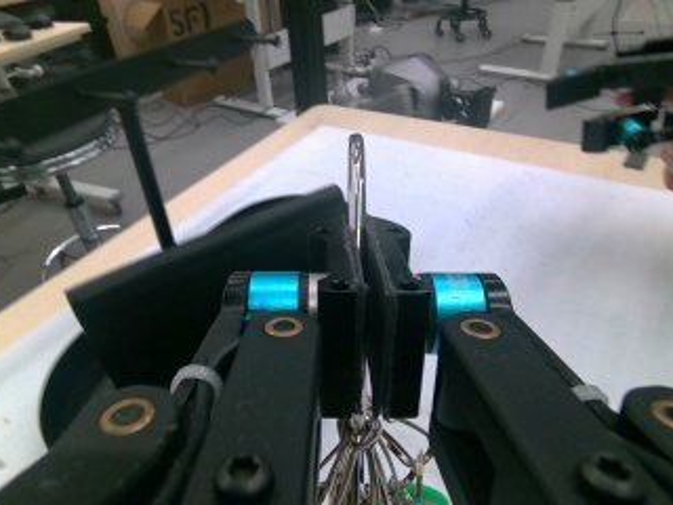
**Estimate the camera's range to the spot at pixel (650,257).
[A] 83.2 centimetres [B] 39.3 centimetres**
[B] 39.3 centimetres

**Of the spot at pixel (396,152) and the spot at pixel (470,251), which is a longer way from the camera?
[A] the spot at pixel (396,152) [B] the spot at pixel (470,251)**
[A] the spot at pixel (396,152)

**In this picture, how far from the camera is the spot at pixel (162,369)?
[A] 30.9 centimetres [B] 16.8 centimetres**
[A] 30.9 centimetres

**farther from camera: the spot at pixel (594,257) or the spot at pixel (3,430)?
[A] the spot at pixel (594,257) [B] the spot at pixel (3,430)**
[A] the spot at pixel (594,257)

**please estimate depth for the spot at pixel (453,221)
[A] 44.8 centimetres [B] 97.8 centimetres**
[A] 44.8 centimetres

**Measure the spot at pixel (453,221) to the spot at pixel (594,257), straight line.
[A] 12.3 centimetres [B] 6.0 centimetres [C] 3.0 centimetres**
[A] 12.3 centimetres

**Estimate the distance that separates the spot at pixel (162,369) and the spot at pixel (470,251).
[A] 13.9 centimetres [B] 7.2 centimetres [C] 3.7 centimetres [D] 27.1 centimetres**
[D] 27.1 centimetres

